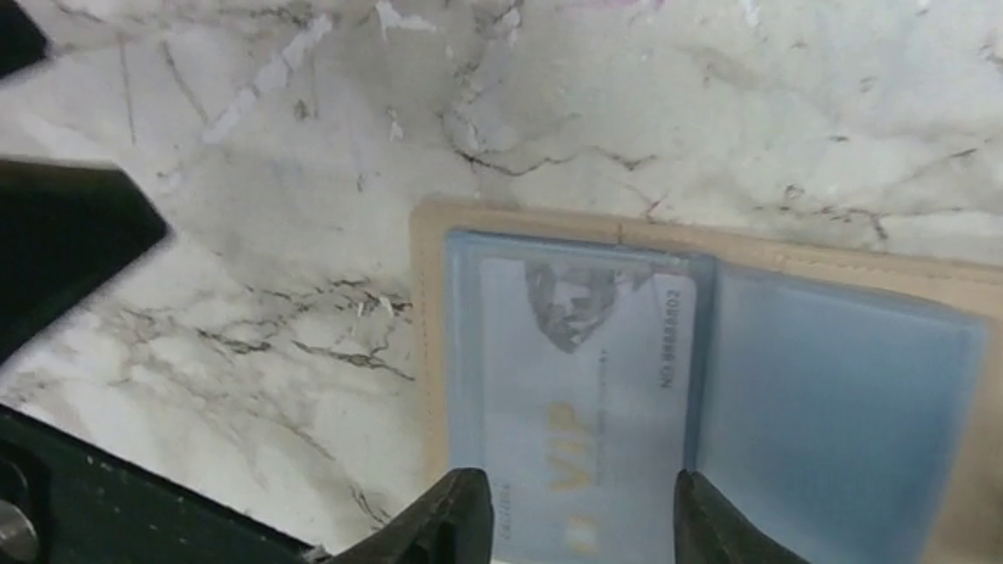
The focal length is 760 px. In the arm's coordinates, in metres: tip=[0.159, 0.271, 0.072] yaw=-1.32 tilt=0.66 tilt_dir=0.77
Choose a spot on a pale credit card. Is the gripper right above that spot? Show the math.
Pale credit card: pixel (589, 324)
Going straight down, the gripper lands at: (654, 410)
Error right in the picture ~ -0.016 m
Error up in the picture ~ 0.022 m
Picture right, in the arm's axes = (cos(yaw), sin(yaw)) = (cos(-1.32), sin(-1.32)) = (0.248, -0.969)
Picture up, in the arm's axes = (-sin(yaw), cos(yaw)) = (0.969, 0.248)
Move = error right * picture right + error up * picture up = -0.016 * (0.248, -0.969) + 0.022 * (0.969, 0.248) = (0.017, 0.021) m
Target = tip + move = (0.159, 0.271) + (0.017, 0.021) = (0.176, 0.292) m
Distance to move = sqrt(0.017**2 + 0.021**2) = 0.027 m
Lined up (within 0.02 m)? 0.027 >= 0.02, so no
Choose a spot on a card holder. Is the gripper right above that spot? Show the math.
Card holder: pixel (867, 380)
Going straight down, the gripper lands at: (654, 410)
Error right in the picture ~ 0.051 m
Error up in the picture ~ 0.016 m
Picture right, in the arm's axes = (cos(yaw), sin(yaw)) = (cos(-1.32), sin(-1.32)) = (0.248, -0.969)
Picture up, in the arm's axes = (-sin(yaw), cos(yaw)) = (0.969, 0.248)
Move = error right * picture right + error up * picture up = 0.051 * (0.248, -0.969) + 0.016 * (0.969, 0.248) = (0.028, -0.045) m
Target = tip + move = (0.159, 0.271) + (0.028, -0.045) = (0.187, 0.226) m
Distance to move = sqrt(0.028**2 + (-0.045)**2) = 0.053 m
Lined up (within 0.02 m)? 0.053 >= 0.02, so no
